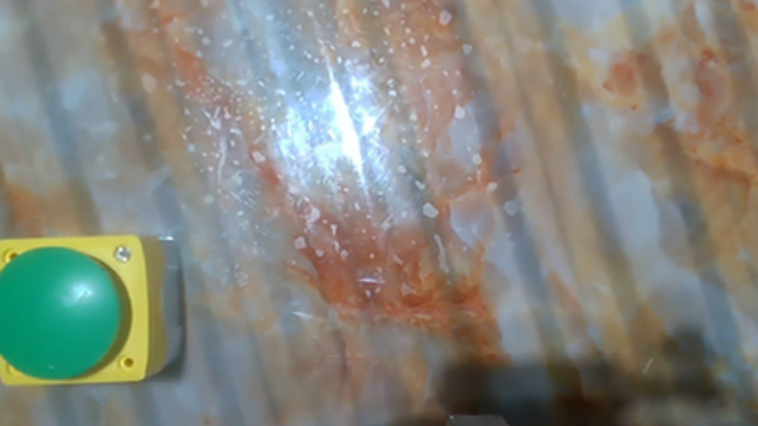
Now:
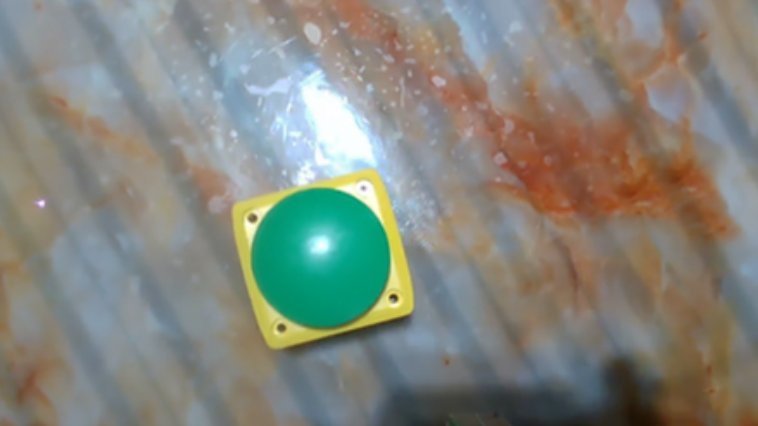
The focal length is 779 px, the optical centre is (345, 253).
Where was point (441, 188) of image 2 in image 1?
[238, 258]
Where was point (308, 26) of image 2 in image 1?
[145, 77]
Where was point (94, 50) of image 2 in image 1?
out of view
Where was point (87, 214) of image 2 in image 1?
out of view
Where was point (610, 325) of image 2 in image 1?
[367, 423]
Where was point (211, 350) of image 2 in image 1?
out of view
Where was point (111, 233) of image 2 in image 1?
out of view
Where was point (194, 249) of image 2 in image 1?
out of view
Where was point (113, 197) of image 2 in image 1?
out of view
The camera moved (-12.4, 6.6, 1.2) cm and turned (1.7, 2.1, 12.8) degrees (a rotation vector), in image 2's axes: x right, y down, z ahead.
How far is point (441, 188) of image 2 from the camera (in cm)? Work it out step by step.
Same point in image 1: (238, 258)
Lens distortion: small
Corrected for the turn = (238, 258) rotated by (-1.7, -2.1, -12.8) degrees = (215, 308)
Disparity in x = 215 - 441 = -226 px
Pixels from centre = 215 - 345 = -130 px
Depth = (focal length · move right - pixels from centre · move ahead) / disparity = (779 · (-12.4) - (-130) · 1.2) / (-226) = (-9659.6 - (-156)) / (-226) = -9503.6 / (-226) = 42.1 cm
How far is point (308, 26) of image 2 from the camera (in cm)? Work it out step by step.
Same point in image 1: (145, 77)
Lens distortion: small
Corrected for the turn = (145, 77) rotated by (-1.7, -2.1, -12.8) degrees = (84, 151)
Disparity in x = 84 - 308 = -224 px
Pixels from centre = 84 - 345 = -261 px
Depth = (focal length · move right - pixels from centre · move ahead) / disparity = (779 · (-12.4) - (-261) · 1.2) / (-224) = (-9659.6 - (-313.2)) / (-224) = -9346.4 / (-224) = 41.7 cm
